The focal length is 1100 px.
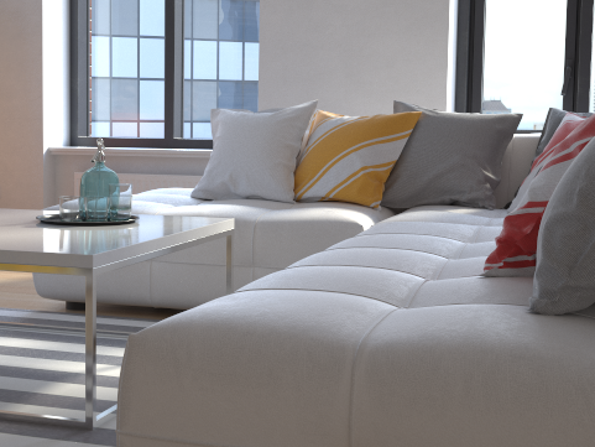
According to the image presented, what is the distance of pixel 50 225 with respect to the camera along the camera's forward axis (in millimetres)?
3298

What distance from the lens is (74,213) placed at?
333 cm

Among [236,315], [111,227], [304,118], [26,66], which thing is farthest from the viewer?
[26,66]

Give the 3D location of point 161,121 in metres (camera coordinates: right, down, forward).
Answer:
(-0.82, -0.61, 6.56)

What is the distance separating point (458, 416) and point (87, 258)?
1.20m

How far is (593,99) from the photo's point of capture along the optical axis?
19.4ft

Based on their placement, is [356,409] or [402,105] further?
[402,105]

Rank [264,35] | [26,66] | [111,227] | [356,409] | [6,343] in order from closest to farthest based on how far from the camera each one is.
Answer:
[356,409] → [111,227] → [6,343] → [264,35] → [26,66]

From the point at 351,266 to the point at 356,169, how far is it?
1.88 meters

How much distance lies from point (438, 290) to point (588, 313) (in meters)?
0.32

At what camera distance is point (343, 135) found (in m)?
4.61

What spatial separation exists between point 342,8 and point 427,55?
0.51 metres

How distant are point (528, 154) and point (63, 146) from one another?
301 centimetres

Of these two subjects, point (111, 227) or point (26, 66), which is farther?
point (26, 66)

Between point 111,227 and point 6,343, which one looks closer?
point 111,227

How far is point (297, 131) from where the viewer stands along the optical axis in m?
4.75

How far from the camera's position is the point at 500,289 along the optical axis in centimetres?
230

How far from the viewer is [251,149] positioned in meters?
4.70

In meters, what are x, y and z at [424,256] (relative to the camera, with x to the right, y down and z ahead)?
(0.32, 0.09, 2.85)

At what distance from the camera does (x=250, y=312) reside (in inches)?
76.3

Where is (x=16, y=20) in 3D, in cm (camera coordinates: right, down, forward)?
(-162, -118, 624)

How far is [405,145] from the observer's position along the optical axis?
15.1 ft

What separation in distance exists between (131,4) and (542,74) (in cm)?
242
